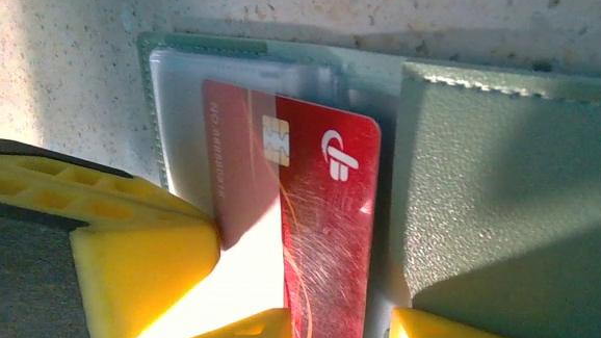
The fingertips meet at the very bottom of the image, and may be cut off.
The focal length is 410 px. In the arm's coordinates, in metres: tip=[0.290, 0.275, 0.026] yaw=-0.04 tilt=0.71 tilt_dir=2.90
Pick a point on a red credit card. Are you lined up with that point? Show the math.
Red credit card: pixel (328, 235)
Going straight down, the gripper lands at: (351, 319)
Error right in the picture ≈ -0.006 m
Error up in the picture ≈ 0.020 m
Picture right, in the arm's axes = (cos(yaw), sin(yaw)) = (cos(-0.04), sin(-0.04)) = (0.999, -0.040)
Picture up, in the arm's axes = (-sin(yaw), cos(yaw)) = (0.040, 0.999)
Move = error right × picture right + error up × picture up = -0.006 × (0.999, -0.040) + 0.020 × (0.040, 0.999) = (-0.005, 0.020) m
Target = tip + move = (0.290, 0.275) + (-0.005, 0.020) = (0.285, 0.295) m
Distance to move = √((-0.005)² + 0.020²) = 0.021 m
Lined up (within 0.02 m)? 0.021 ≥ 0.02, so no
